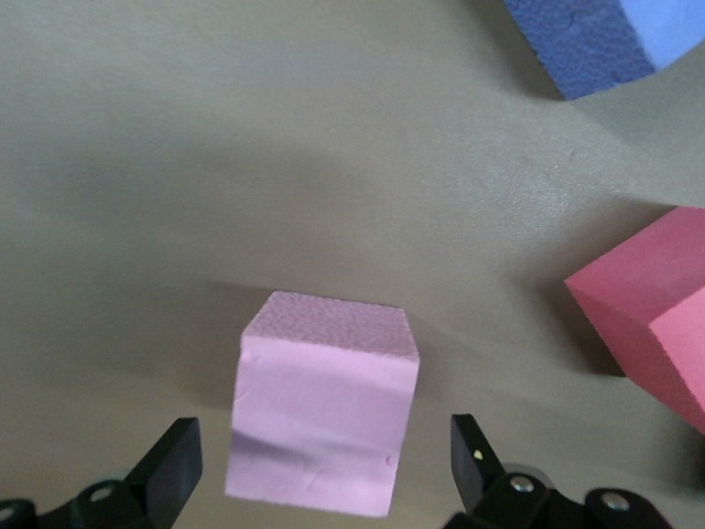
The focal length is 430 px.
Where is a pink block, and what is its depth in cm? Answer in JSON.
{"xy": [328, 366], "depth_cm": 14.0}
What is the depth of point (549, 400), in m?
0.206
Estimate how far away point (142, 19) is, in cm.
17.3
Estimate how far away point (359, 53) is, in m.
0.175
